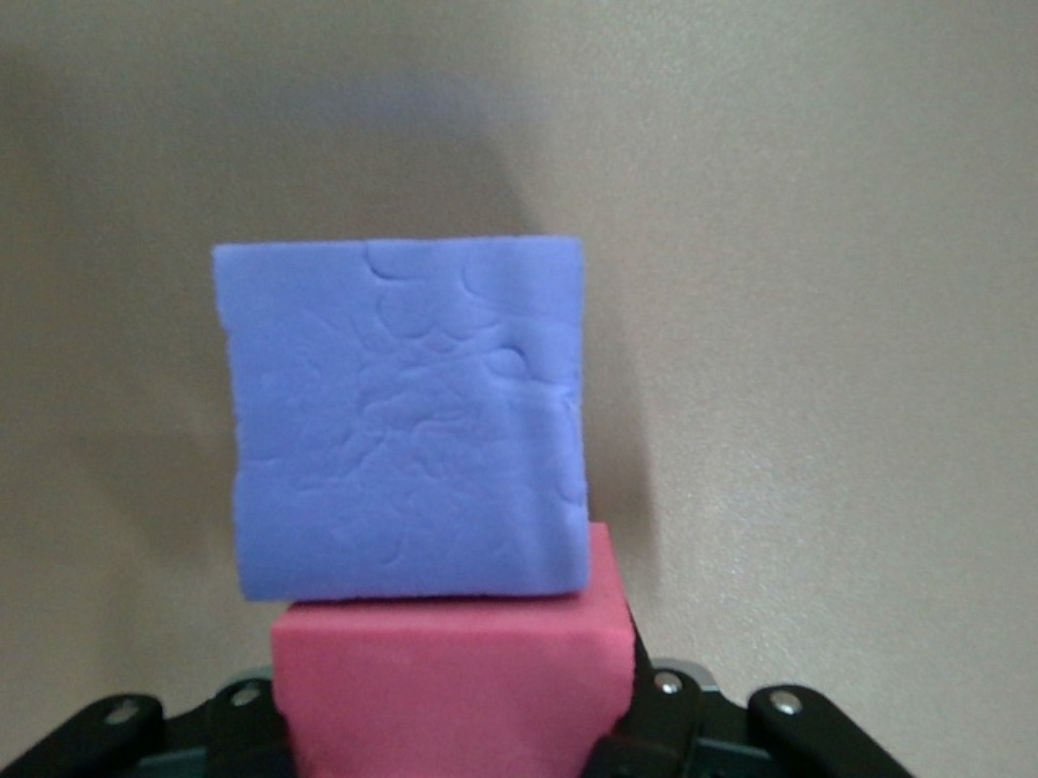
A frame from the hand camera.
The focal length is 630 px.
How far away from the viewer does the red block at <391, 688> sit, in metres? 0.103 meters
Calculate the distance from the blue block at <406, 371> to the red block at <391, 688>. Measure in metres. 0.052 meters
Judging by the image, how wide do you think the blue block at <406, 371> is, in metres? 0.056 meters
